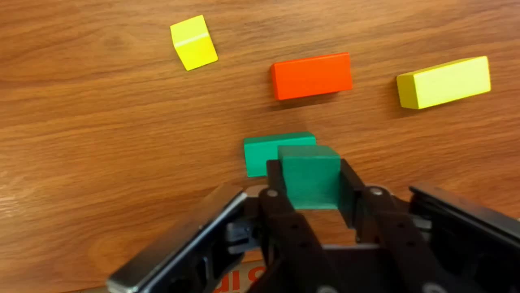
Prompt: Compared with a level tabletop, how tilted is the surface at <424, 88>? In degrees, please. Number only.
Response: 2

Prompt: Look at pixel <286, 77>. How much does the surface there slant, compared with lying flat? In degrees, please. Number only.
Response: 2

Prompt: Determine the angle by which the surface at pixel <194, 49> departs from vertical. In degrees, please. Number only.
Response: 44

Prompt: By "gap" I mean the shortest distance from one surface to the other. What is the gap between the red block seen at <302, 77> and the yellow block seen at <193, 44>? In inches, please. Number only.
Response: 1.9

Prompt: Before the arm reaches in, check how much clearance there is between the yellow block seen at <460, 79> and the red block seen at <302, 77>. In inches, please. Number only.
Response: 1.9

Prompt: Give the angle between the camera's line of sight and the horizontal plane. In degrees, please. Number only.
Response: 80

